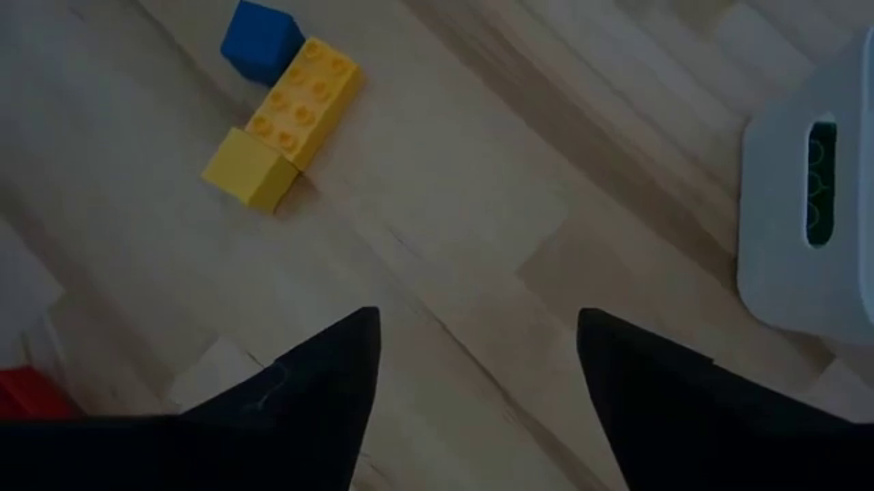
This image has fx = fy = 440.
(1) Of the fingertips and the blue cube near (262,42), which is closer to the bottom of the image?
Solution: The fingertips are closer to the bottom edge than the blue cube near (262,42).
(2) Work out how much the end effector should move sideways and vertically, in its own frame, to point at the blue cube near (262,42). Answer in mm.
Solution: The gripper should go 102 mm left and 75 mm up.
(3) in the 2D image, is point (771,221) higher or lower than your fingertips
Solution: Point (771,221) is higher in the 2D image.
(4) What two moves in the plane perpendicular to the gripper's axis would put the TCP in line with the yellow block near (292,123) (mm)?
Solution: It's 88 mm left and 36 mm up.
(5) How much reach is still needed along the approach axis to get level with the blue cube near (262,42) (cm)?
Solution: About 15 cm, forward only.
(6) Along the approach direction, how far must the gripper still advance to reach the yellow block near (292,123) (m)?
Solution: Estimated 0.14 m.
